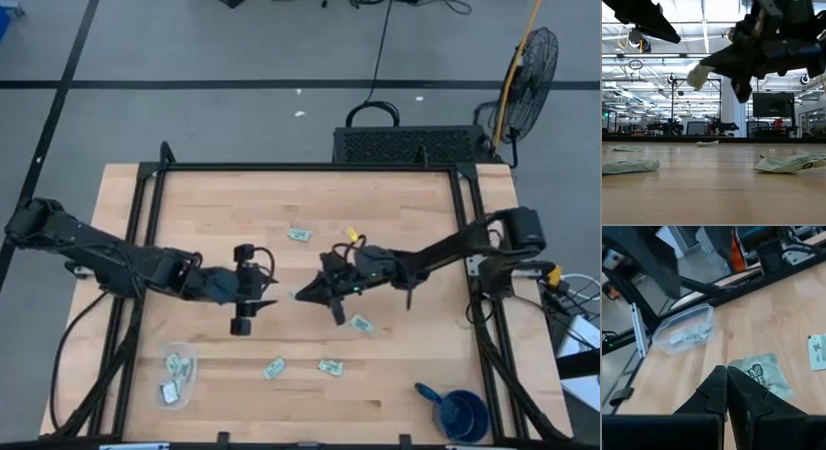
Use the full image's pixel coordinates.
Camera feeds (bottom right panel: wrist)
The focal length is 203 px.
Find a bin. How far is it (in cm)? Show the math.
Pixel: (686, 332)
Edges: (654, 342), (713, 319)
Span in pixels = √((713 − 654)² + (342 − 319)²) = 63 px
True span ≈ 13.7 cm
Distance from the camera = focal length × true span ÷ span in pixels = 203 × 13.7 ÷ 63 = 44.1 cm
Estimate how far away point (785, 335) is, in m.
0.312
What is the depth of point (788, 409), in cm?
6.1
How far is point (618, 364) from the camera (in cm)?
262.2
